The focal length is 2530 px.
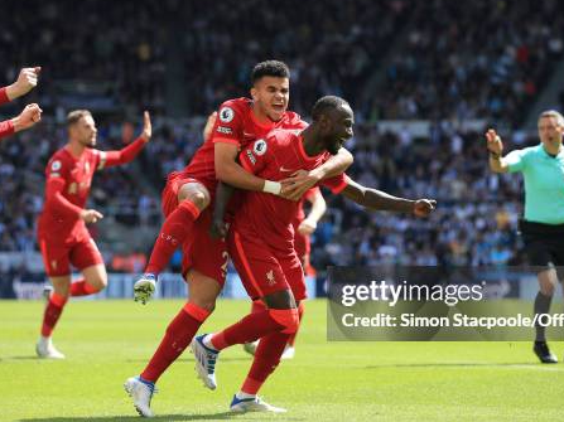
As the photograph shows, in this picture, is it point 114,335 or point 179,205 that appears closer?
point 179,205

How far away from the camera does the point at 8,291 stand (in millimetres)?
66240

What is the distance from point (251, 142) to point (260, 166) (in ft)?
1.01

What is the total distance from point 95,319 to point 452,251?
24238 mm

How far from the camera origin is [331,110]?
16.8m

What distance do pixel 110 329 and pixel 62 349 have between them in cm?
861

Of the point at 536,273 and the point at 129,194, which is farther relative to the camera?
the point at 129,194

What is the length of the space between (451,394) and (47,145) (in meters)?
59.9

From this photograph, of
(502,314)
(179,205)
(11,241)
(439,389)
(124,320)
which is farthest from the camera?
(11,241)

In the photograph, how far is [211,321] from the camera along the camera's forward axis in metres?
41.1

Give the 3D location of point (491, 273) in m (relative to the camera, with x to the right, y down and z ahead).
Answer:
(4.76, 1.43, 57.48)

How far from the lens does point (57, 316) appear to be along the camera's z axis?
95.6 ft

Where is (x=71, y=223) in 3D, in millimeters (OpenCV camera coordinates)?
(-2521, 151, 30242)

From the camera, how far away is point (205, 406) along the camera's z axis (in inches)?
730

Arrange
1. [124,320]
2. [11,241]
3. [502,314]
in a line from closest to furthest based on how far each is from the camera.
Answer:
[502,314] → [124,320] → [11,241]

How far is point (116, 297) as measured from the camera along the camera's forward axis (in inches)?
2673

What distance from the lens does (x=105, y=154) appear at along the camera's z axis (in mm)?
30170

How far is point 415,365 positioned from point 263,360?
8028mm

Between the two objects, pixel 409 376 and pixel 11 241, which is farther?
pixel 11 241

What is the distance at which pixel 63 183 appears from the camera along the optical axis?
29884mm

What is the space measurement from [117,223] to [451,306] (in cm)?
4384

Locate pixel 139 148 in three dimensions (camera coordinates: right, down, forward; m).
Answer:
(-1.62, -0.72, 28.66)

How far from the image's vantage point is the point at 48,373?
952 inches
